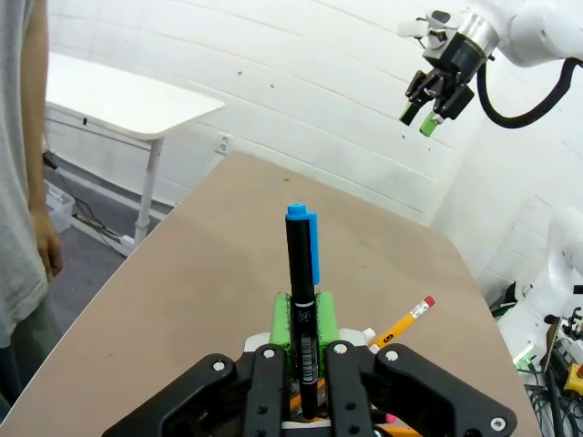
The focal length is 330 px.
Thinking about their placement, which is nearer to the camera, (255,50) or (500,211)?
(255,50)

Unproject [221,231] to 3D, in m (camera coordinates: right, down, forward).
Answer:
(-0.095, 0.012, 0.444)

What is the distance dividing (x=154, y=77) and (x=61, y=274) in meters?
1.085

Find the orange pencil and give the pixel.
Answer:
[398,326]

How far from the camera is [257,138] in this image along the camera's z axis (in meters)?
1.654

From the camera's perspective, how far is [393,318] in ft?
1.378

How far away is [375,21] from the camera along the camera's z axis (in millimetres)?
1319

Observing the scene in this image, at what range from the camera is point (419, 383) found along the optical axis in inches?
3.28

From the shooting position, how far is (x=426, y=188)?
65.69 inches

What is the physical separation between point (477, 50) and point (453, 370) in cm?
46.4

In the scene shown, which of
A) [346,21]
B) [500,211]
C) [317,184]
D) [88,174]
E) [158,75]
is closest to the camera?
[317,184]

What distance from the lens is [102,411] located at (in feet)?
0.622

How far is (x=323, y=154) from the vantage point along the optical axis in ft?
5.432

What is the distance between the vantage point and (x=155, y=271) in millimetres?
336

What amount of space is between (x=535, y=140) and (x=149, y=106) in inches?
74.14

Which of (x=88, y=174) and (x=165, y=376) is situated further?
(x=88, y=174)

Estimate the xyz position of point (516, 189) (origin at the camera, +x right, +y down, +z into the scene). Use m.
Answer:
(1.307, -0.194, 1.598)

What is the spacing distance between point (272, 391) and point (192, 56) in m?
1.705
